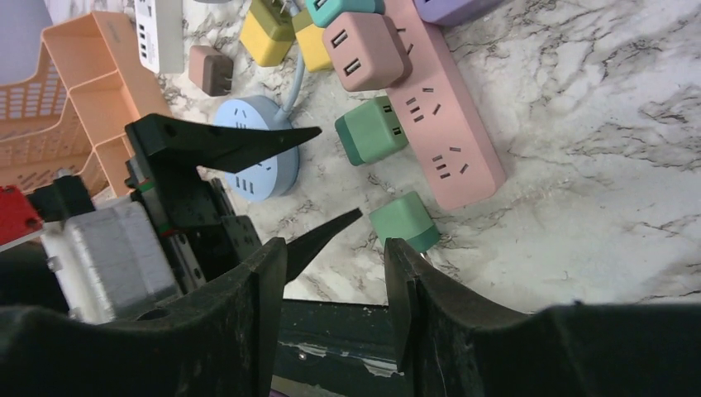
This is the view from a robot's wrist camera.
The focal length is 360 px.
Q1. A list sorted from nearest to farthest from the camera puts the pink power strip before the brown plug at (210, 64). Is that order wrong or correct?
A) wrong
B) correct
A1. B

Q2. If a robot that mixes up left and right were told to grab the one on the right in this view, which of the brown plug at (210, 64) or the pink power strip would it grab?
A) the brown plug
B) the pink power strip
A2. A

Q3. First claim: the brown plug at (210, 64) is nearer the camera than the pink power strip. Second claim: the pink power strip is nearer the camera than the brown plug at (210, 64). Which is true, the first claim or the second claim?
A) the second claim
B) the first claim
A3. A

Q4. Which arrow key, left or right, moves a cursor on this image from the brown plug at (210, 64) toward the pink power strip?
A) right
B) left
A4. A

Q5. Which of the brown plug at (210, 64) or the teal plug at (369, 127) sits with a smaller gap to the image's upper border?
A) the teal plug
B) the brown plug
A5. B

